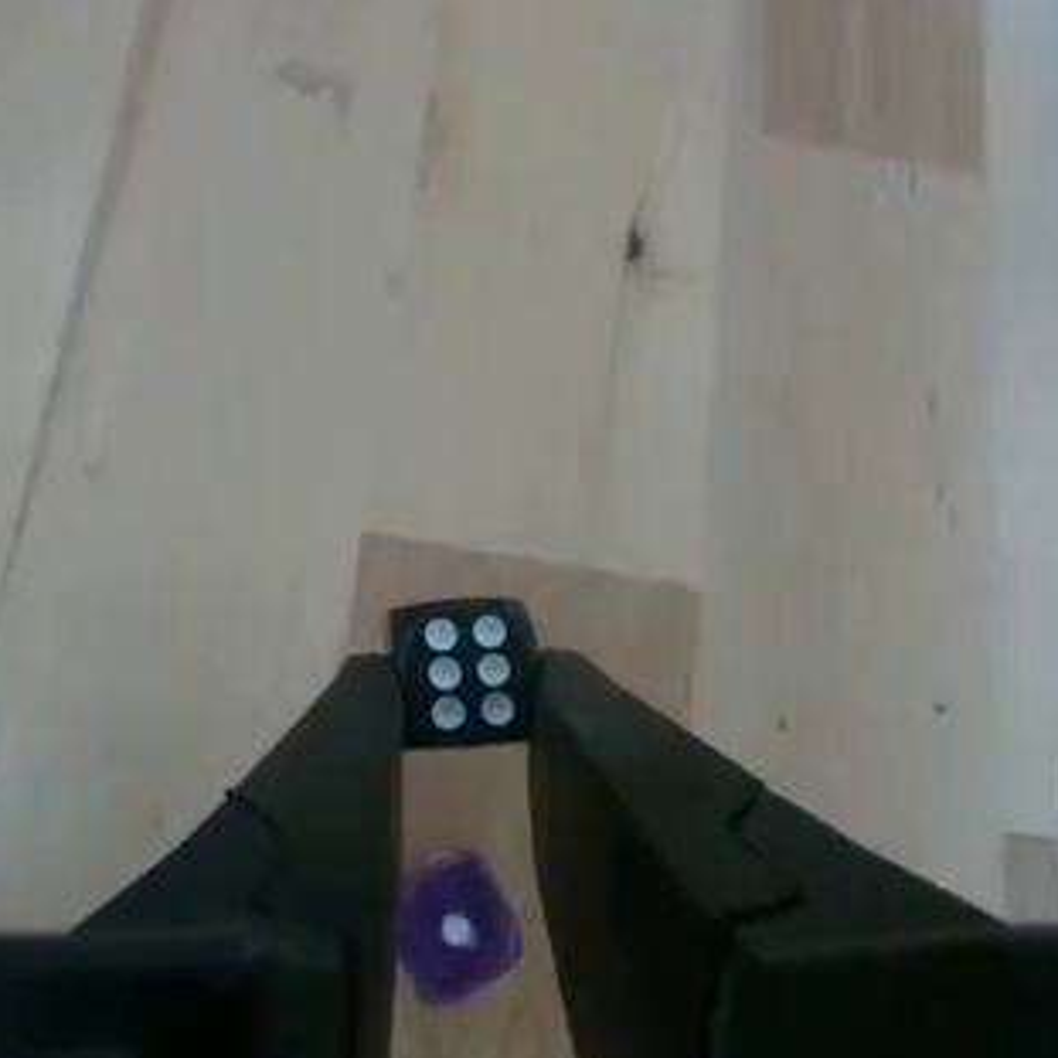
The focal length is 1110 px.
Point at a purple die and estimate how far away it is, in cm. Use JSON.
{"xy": [454, 910], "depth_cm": 11.9}
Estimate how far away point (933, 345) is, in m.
0.162
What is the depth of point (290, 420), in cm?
14.7
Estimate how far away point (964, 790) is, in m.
0.144
